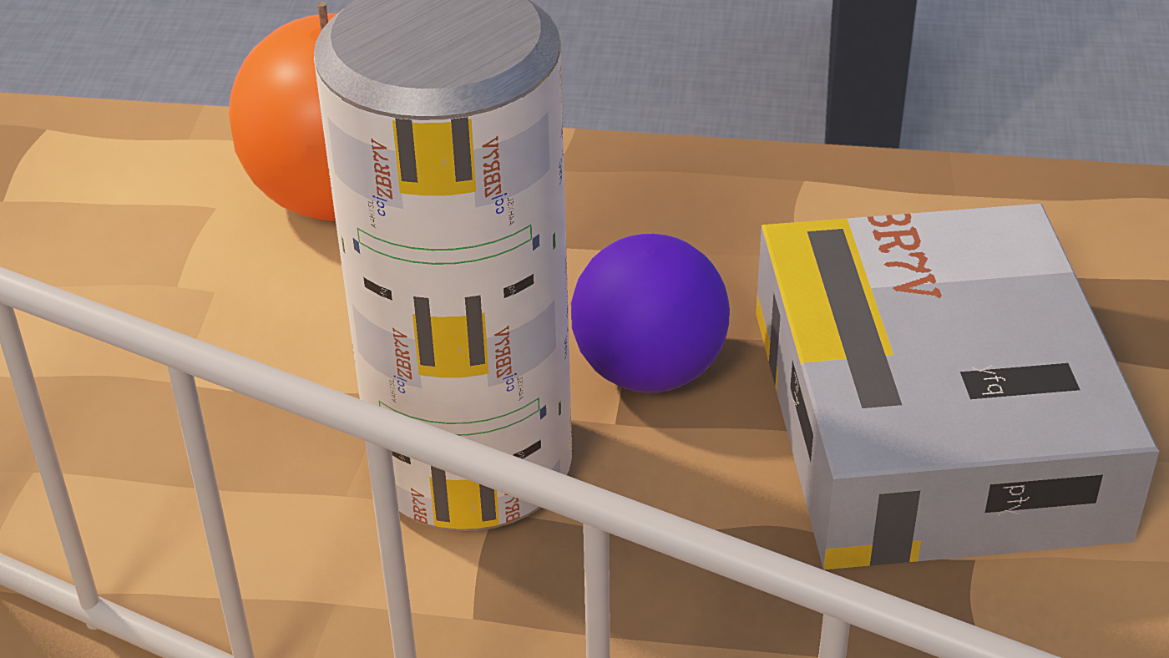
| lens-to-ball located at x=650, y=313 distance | 47.0 cm |
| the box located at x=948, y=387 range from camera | 45.0 cm |
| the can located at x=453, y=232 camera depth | 39.4 cm |
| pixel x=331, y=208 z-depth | 53.5 cm |
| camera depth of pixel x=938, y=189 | 56.6 cm |
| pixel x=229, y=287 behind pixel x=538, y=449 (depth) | 8.7 cm |
